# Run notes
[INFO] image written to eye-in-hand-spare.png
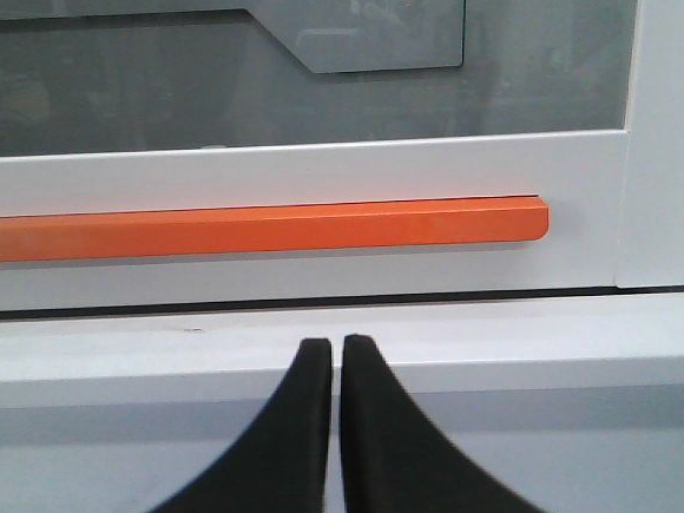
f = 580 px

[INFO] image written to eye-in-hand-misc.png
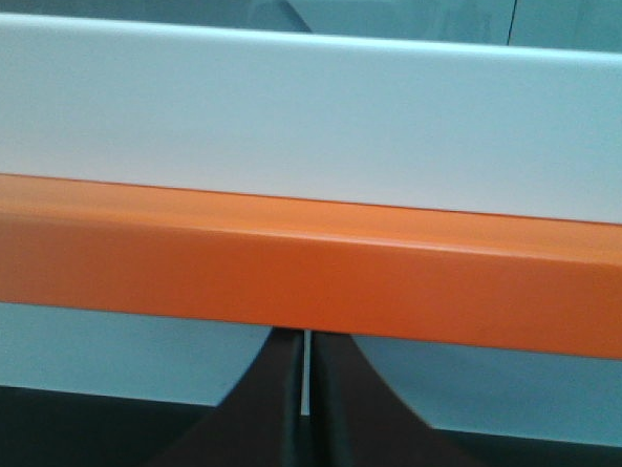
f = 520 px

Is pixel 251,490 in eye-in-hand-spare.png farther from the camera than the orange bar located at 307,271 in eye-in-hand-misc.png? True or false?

false

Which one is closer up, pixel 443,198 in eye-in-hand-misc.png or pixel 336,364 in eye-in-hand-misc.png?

pixel 336,364 in eye-in-hand-misc.png

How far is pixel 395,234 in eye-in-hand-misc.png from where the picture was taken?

10.3 cm

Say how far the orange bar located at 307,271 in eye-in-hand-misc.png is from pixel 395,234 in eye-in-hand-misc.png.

1.9 cm

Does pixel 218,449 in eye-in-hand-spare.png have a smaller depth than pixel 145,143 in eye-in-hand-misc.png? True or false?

false

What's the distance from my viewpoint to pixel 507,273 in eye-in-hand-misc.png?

9.8 cm

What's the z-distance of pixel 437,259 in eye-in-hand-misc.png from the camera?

9.9 cm

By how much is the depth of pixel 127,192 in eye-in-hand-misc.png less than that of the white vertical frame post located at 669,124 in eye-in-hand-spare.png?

22.7 cm

